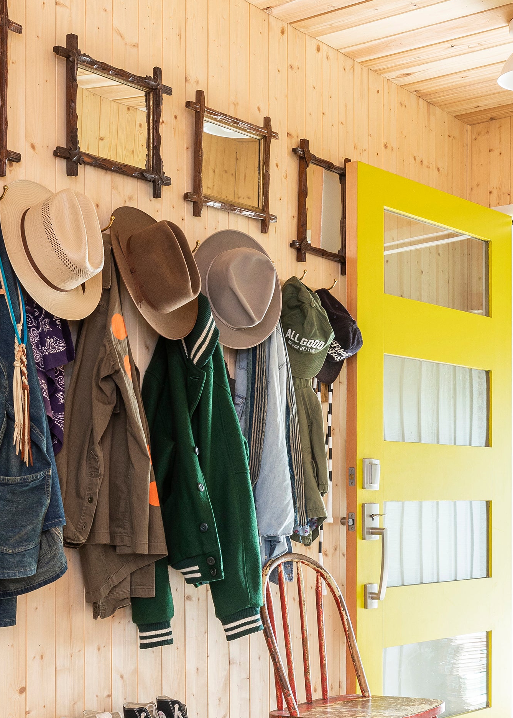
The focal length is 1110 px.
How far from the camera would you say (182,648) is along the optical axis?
315 centimetres

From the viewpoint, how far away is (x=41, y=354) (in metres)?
2.74

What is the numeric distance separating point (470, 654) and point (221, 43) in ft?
7.60

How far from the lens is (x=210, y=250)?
329 centimetres

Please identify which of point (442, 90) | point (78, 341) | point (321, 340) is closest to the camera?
point (78, 341)

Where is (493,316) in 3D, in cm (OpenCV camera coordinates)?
(93, -17, 434)

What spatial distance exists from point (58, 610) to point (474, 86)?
2590mm

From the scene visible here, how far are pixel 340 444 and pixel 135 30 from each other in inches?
56.6

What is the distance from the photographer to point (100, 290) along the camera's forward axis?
2.87 m

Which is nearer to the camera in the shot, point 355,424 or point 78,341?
point 78,341

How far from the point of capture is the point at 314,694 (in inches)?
139

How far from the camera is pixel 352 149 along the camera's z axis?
405 cm

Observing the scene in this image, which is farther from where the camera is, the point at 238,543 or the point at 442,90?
the point at 442,90

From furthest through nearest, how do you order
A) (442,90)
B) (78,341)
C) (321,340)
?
(442,90) > (321,340) > (78,341)

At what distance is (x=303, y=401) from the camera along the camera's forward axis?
3.56 metres

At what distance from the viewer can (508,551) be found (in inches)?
169

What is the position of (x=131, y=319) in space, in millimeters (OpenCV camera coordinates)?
(-327, -98, 3036)

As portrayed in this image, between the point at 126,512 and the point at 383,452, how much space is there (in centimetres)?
126

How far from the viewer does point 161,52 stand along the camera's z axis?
131 inches

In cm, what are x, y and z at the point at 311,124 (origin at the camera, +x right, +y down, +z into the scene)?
(19, -78, 387)

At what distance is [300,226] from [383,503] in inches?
38.0

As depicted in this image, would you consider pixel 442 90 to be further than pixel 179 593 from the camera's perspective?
Yes

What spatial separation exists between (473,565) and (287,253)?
4.66 ft
